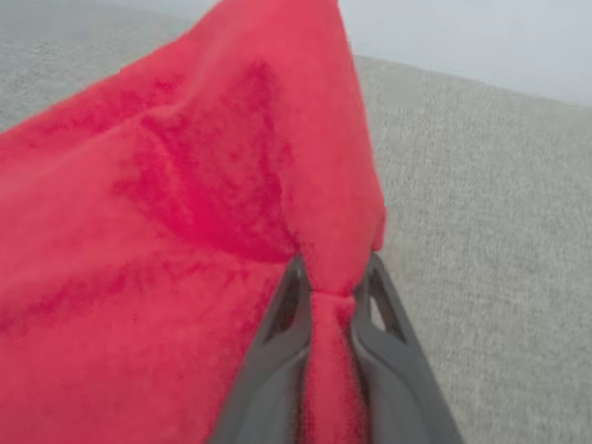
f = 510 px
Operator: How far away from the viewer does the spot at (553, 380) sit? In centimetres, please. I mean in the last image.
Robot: 13.7
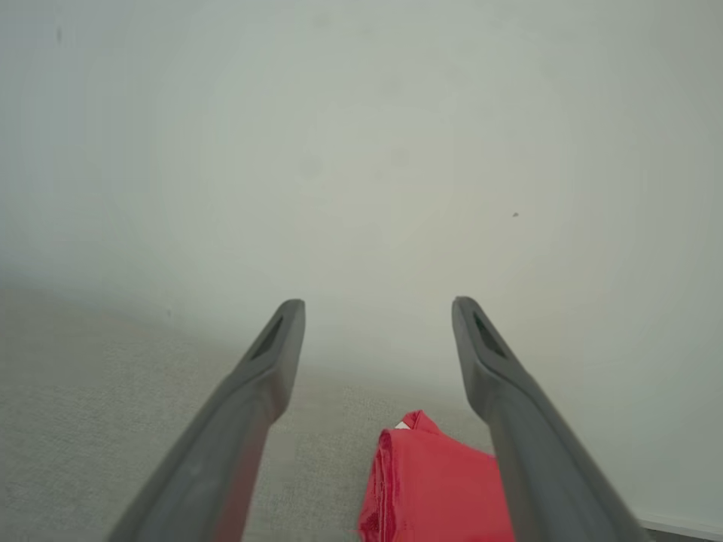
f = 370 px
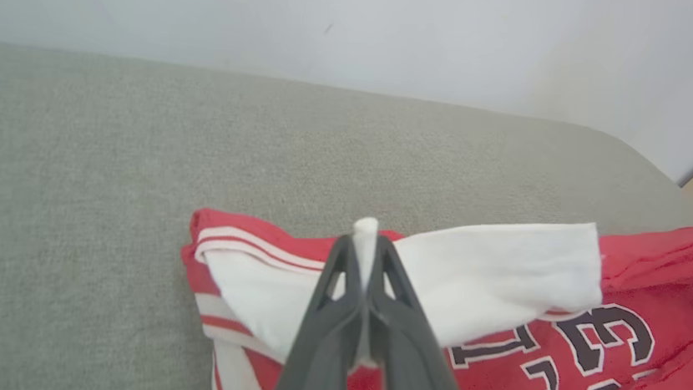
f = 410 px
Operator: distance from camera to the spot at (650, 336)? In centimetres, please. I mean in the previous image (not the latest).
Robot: 46.5
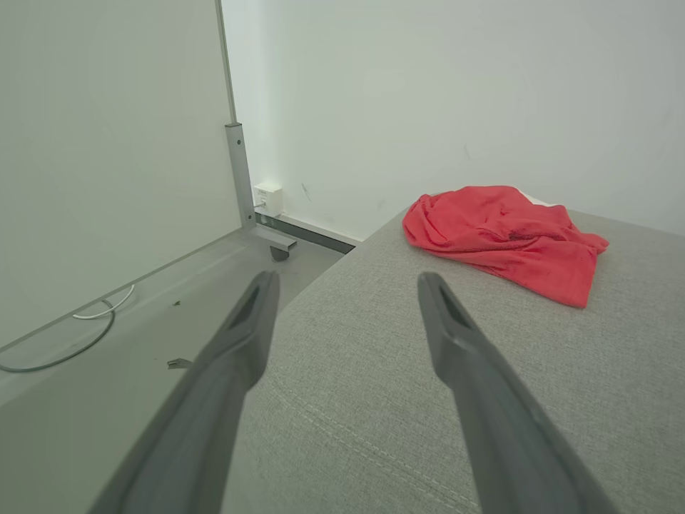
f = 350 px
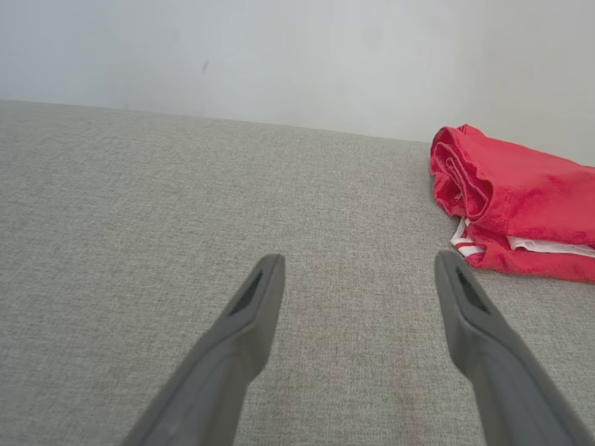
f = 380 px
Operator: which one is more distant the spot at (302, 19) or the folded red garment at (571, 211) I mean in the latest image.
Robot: spot at (302, 19)
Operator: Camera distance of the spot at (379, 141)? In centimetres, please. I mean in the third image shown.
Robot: 35.5
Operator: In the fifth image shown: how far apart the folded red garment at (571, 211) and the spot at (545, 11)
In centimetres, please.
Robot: 35.0
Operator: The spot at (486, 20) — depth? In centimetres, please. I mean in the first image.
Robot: 42.0
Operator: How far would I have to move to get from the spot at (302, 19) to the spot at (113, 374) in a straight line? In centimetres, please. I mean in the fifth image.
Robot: 45.2
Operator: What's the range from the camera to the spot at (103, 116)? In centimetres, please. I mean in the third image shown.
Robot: 25.0
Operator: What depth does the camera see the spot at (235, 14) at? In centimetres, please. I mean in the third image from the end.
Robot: 48.9
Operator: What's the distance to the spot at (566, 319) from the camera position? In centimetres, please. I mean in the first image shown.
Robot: 15.0
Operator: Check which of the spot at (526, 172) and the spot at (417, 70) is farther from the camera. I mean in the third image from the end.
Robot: spot at (417, 70)
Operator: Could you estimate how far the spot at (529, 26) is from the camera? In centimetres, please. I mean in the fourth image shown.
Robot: 60.2
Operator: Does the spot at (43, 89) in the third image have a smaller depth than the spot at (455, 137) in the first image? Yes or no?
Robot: No.
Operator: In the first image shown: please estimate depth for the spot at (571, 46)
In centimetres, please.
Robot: 41.1
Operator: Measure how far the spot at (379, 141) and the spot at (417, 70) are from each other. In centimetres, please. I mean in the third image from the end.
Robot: 31.6
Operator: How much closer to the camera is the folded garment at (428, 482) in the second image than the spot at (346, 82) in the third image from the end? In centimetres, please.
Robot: 33.9
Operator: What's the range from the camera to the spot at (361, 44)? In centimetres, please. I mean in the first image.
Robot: 46.7
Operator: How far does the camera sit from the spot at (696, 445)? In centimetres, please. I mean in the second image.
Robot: 51.0
